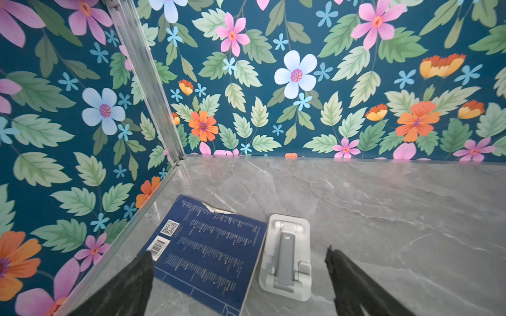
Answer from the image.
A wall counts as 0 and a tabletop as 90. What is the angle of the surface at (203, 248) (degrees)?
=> 85
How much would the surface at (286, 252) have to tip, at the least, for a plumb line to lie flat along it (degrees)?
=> 85
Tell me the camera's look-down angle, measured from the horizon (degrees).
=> 35
